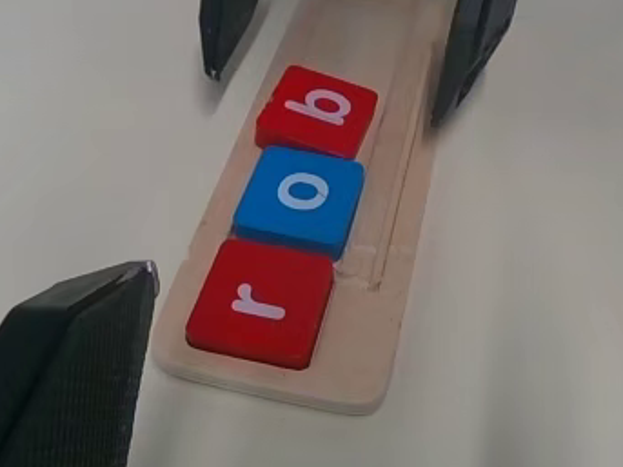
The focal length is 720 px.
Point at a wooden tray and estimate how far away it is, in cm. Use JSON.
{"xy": [369, 35], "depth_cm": 25.3}
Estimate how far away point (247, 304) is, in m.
0.18
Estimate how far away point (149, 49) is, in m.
0.26
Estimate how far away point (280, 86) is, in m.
0.22
